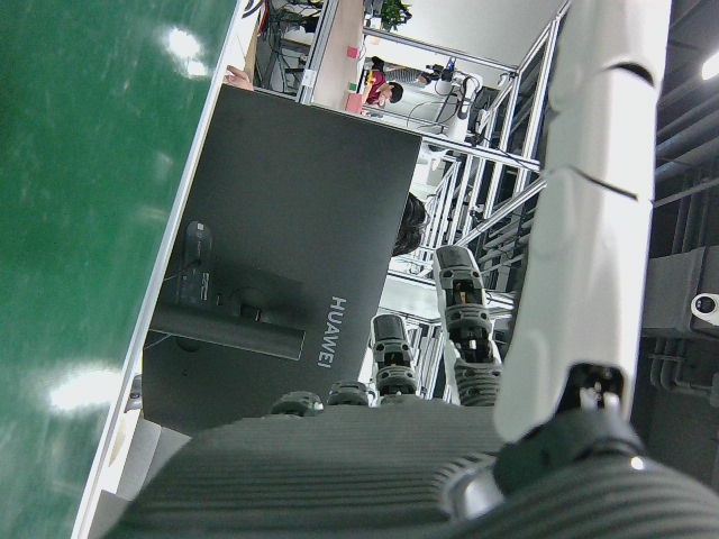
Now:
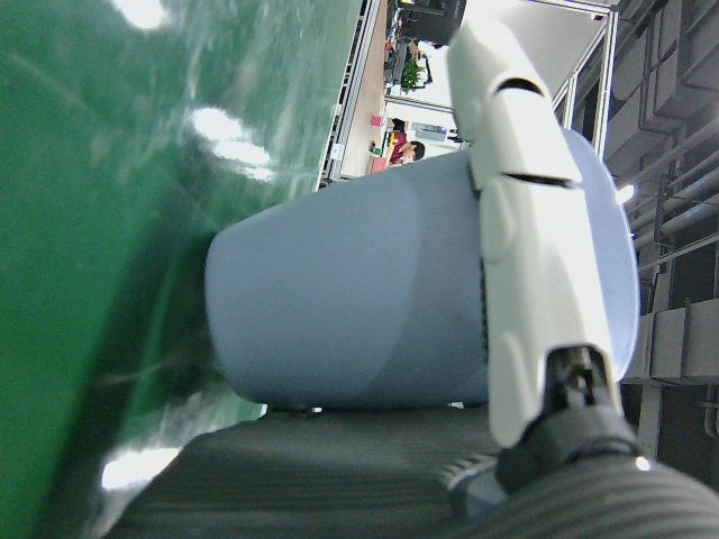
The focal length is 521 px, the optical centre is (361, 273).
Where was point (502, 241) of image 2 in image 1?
moved
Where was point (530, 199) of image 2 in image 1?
moved
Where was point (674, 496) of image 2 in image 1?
on the gripper
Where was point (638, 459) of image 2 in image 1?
on the gripper
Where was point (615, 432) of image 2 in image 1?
on the gripper
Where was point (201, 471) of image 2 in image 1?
on the gripper
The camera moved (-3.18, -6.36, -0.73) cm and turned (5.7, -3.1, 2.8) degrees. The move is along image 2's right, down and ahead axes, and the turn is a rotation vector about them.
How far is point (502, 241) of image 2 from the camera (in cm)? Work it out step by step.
Match in image 1: it moved, so can't triangulate
Depth ≈ 9.8 cm
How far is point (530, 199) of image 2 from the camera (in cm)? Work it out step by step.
Match in image 1: it moved, so can't triangulate
Depth ≈ 9.9 cm
